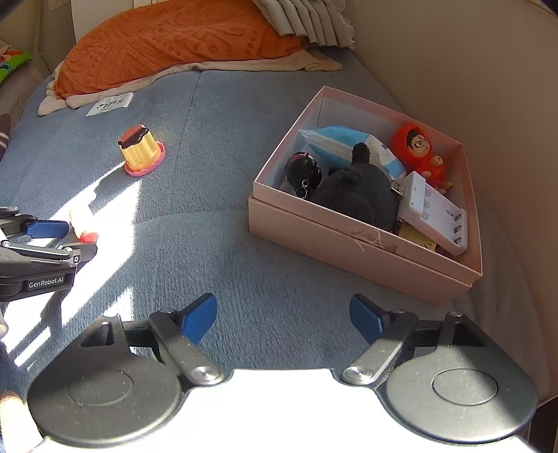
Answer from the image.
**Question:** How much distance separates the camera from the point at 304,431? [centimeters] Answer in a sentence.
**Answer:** The distance from the camera to the point at 304,431 is 4.0 centimeters.

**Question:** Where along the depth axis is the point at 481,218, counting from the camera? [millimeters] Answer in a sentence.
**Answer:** The point at 481,218 appears at a camera distance of 263 millimeters.

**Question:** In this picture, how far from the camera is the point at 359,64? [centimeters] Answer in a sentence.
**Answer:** The point at 359,64 lies at roughly 45.6 centimeters from the camera.

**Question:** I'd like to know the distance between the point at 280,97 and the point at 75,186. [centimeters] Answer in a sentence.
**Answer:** The 3D distance between the point at 280,97 and the point at 75,186 comes to 32.1 centimeters.

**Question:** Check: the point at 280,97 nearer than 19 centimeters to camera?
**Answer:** No

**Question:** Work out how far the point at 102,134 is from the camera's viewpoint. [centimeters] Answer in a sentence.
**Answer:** The point at 102,134 lies at roughly 30.0 centimeters from the camera.

